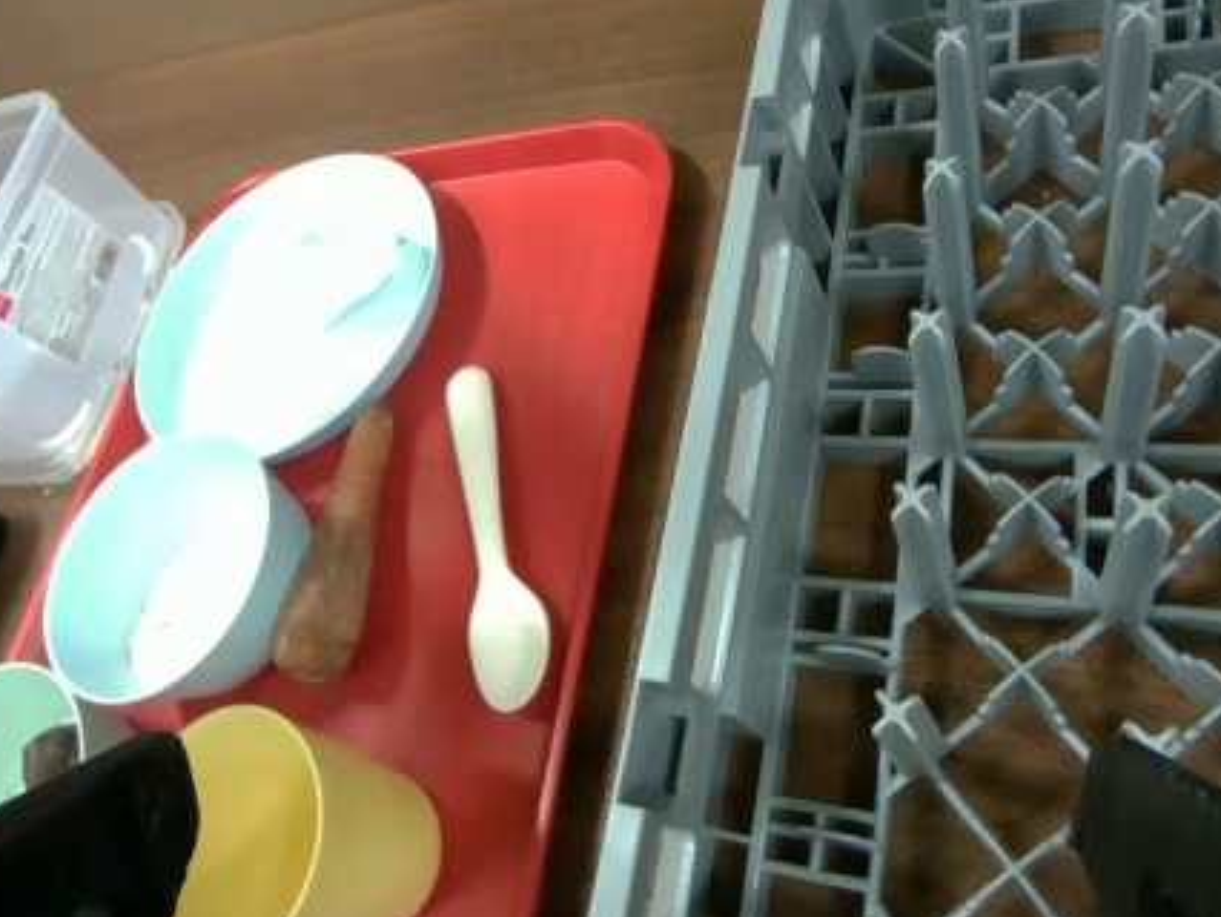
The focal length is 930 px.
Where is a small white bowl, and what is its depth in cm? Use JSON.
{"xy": [182, 545], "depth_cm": 42.1}
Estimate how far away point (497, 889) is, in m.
0.317
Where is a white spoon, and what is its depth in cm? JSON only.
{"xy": [508, 629], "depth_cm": 35.0}
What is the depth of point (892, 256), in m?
0.354
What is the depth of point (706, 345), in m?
0.265
